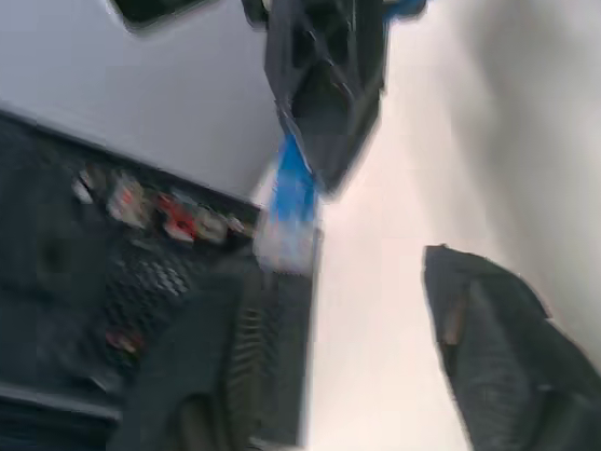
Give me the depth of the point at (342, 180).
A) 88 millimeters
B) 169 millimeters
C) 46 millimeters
A
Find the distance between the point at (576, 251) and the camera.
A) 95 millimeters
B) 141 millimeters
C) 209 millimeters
B
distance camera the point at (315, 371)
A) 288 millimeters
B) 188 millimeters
A
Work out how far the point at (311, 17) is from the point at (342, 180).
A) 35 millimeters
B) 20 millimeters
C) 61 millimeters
A
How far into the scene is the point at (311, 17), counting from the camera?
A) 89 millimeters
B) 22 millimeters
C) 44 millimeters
A
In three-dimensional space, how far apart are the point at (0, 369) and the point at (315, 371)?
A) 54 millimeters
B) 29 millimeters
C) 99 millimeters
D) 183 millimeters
D
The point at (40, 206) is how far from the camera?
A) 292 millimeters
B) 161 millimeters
A
